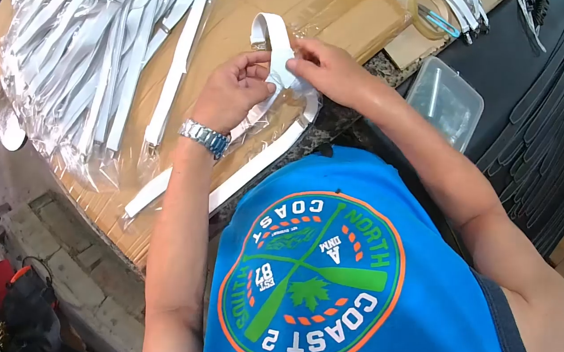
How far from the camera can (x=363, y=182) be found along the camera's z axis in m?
0.318

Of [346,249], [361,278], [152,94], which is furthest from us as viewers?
[152,94]

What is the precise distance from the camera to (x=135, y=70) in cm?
42.3

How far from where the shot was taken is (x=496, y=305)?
13.3 cm

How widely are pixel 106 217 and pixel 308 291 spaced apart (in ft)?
1.677

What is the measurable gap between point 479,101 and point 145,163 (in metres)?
0.668

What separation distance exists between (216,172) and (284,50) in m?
0.247

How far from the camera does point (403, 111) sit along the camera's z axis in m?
0.295

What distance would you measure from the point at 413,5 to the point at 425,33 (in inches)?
2.29

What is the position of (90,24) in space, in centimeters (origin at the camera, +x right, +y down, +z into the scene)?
(-32.5, -27.5, 33.2)

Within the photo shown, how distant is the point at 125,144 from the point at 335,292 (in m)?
0.471

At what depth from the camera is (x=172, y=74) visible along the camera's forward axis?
43.2cm

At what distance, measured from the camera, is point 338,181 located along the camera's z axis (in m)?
0.318

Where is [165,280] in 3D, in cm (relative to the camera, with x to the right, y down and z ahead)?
(-13.8, 12.4, 28.5)

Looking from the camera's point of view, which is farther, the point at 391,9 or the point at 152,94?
the point at 152,94

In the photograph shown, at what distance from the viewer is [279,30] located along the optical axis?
1.112 feet

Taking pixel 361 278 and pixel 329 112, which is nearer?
pixel 361 278

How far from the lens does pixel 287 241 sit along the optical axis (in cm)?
26.5

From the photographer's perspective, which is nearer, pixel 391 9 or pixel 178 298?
pixel 178 298

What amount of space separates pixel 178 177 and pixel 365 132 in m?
0.353

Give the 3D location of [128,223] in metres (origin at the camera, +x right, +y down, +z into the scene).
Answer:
(-0.318, 0.095, 0.496)

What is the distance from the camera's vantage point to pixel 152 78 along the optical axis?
43.6 cm

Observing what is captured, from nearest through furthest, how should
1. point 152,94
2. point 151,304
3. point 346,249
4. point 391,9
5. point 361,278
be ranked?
point 361,278
point 346,249
point 151,304
point 391,9
point 152,94
